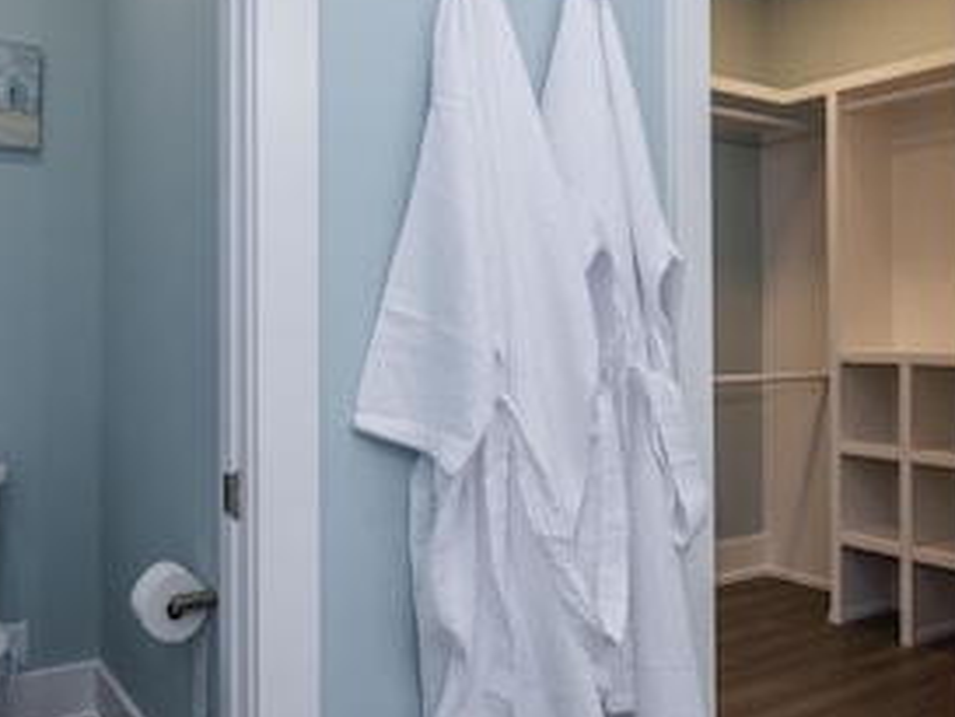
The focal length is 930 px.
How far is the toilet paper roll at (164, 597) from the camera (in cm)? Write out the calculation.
Edges: (140, 573), (197, 631)
True size ≈ 13.4 cm
Apparent size = √((197 - 140)² + (631 - 573)²) = 81 px
Depth = focal length · true size / apparent size = 930 · 13.4 / 81 = 153.9 cm
